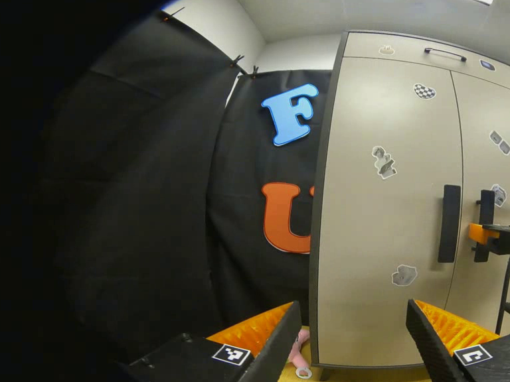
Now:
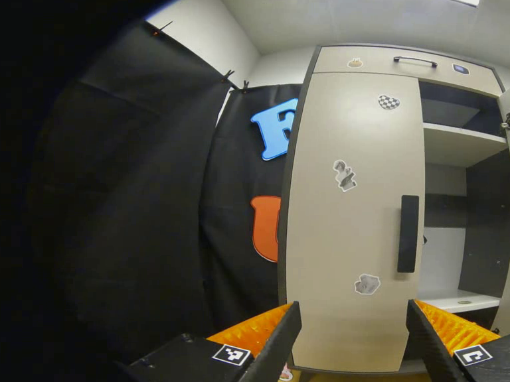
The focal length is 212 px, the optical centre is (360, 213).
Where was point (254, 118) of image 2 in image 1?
[265, 103]
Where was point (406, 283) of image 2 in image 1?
[444, 274]
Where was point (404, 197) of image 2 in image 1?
[446, 187]
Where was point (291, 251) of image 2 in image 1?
[325, 240]
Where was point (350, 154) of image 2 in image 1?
[389, 140]
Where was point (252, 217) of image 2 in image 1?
[263, 205]
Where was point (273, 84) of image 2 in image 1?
[284, 70]
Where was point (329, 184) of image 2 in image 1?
[367, 171]
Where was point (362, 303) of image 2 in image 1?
[397, 294]
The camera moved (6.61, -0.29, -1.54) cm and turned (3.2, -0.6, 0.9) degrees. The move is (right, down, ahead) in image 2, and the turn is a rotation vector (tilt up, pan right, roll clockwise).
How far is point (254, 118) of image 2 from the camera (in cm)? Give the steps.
Match in image 1: (265, 103)
Lens distortion: too large to triangulate
Depth ≈ 77.2 cm
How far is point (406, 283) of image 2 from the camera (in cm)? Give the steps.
Match in image 1: (444, 274)
Lens distortion: too large to triangulate
Depth ≈ 33.9 cm
